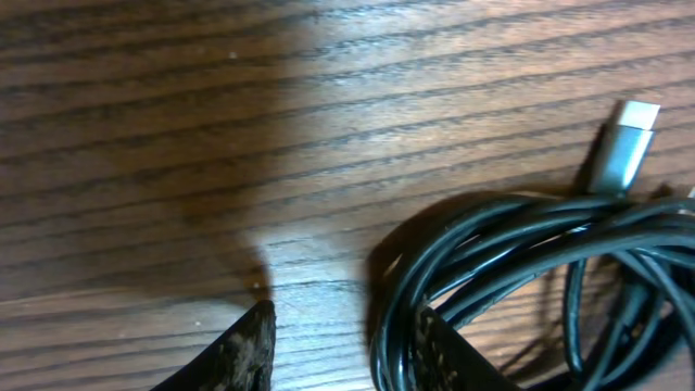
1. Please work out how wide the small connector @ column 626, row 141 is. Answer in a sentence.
The width of the small connector @ column 626, row 141 is 14 mm.
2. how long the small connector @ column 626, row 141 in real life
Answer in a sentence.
Measured along its longest side, the small connector @ column 626, row 141 is about 29 mm.
